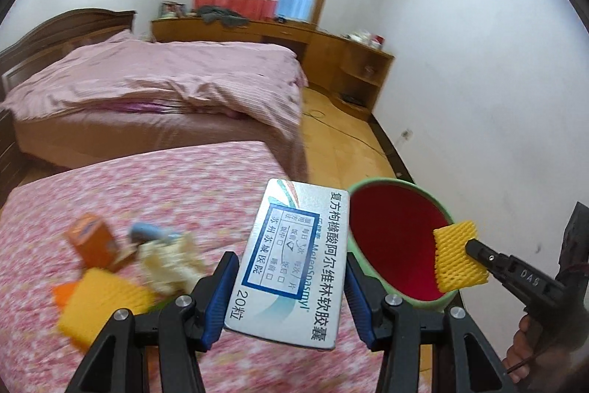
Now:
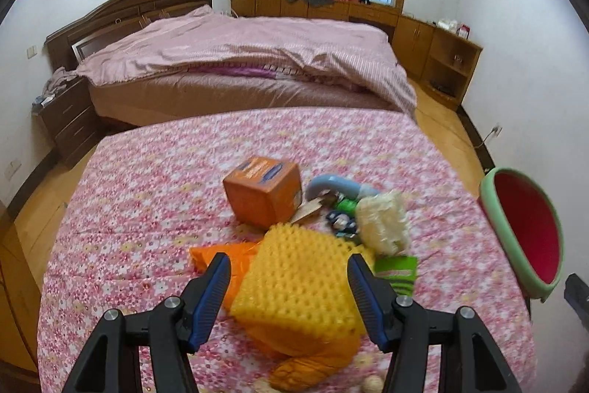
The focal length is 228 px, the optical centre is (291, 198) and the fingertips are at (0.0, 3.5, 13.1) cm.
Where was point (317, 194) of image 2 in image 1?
[134, 240]
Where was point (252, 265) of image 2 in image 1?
[72, 298]
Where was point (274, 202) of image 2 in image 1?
[88, 251]
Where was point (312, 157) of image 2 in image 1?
[144, 203]
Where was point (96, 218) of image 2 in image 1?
[7, 264]
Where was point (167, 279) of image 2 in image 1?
[45, 310]
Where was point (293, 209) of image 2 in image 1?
[109, 255]
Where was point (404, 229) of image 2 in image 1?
[177, 272]
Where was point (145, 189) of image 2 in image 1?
[34, 239]
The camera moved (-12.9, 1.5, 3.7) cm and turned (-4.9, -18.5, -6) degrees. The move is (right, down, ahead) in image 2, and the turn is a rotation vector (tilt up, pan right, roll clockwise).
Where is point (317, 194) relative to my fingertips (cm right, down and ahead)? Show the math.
Match in image 1: (134, 240)
Lens distortion: too large to triangulate
Depth ~ 21.9 cm
Right of the camera = (x - centre x) * depth / focal length = (317 - 291) * 21.9 / 228 = 2.5 cm
Down from the camera = (y - centre y) * depth / focal length = (194 - 198) * 21.9 / 228 = -0.4 cm
Offset = (right, down, depth) - fingertips = (2.5, -0.4, 21.9) - (0.0, 3.5, 13.1) = (2.5, -3.9, 8.8) cm
Would closing now pinch that exact spot? no
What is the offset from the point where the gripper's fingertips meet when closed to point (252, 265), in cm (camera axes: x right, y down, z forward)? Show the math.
Match in image 1: (72, 298)
Lens distortion: too large to triangulate
Depth ~ 13.6 cm
Right of the camera ~ -2.4 cm
Down from the camera ~ 4.2 cm
Offset = (right, down, depth) - fingertips = (-2.4, 4.2, 13.6) - (0.0, 3.5, 13.1) = (-2.4, 0.7, 0.5) cm
Would closing now pinch that exact spot? maybe
